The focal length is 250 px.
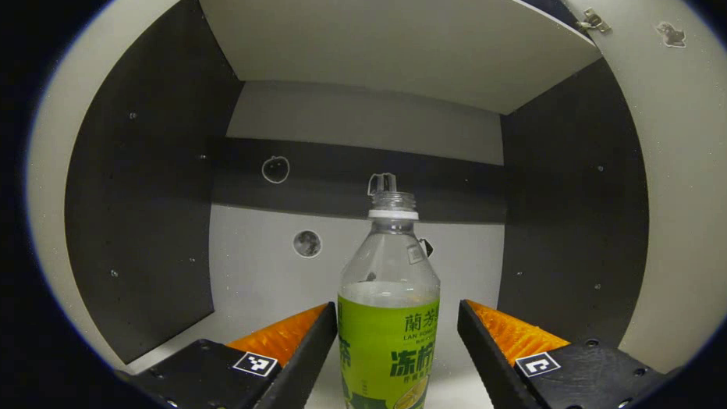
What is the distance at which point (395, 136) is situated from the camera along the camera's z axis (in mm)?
351

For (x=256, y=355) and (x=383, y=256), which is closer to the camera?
(x=256, y=355)

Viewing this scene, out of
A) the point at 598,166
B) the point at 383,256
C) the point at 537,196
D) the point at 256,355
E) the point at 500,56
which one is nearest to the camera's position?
the point at 256,355

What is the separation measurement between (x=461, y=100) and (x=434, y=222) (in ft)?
0.759

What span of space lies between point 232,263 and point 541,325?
0.458 m

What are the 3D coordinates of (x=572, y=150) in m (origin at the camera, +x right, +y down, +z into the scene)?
(0.262, -0.077, 0.223)

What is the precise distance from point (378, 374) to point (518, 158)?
0.390 m

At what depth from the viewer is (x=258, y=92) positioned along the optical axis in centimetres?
33.7

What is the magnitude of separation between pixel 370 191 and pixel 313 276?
0.161 meters

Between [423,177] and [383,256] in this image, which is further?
[423,177]

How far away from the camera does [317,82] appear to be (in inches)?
13.39

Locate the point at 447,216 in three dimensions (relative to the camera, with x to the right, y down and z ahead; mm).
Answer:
(124, 21, 352)

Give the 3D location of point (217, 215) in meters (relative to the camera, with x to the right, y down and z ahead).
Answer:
(-0.221, 0.020, 0.325)

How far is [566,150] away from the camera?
0.766 ft

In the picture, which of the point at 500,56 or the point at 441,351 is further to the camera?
the point at 441,351

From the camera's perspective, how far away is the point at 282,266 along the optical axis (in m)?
0.332

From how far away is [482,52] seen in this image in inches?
8.78

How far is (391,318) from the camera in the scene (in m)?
0.111

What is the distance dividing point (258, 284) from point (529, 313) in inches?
15.94

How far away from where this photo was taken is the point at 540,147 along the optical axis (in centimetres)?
28.4

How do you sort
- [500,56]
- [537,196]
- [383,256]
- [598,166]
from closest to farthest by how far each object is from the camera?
[383,256]
[598,166]
[500,56]
[537,196]

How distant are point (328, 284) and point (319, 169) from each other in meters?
0.184

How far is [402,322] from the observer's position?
0.363 feet
